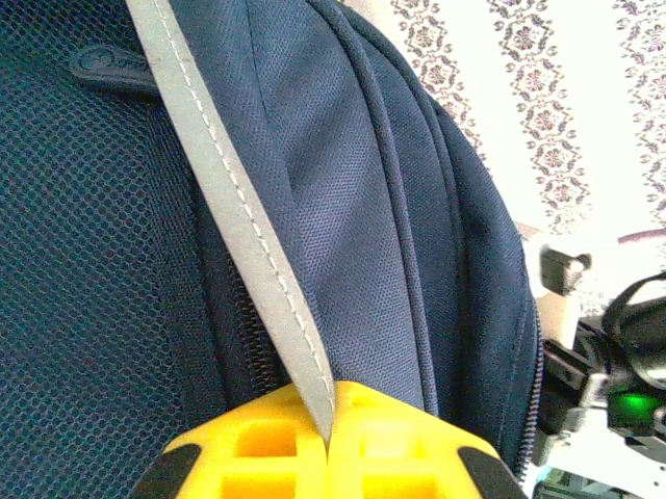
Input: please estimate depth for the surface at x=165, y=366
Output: around 9.4 centimeters
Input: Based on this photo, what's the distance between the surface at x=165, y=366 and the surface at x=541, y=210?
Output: around 70.2 centimeters
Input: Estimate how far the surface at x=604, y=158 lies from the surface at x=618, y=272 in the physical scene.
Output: around 19.6 centimeters
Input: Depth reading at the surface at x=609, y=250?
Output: around 64.1 centimeters
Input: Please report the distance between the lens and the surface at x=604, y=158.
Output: around 58.1 centimeters
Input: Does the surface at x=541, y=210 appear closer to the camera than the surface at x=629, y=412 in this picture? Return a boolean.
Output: false
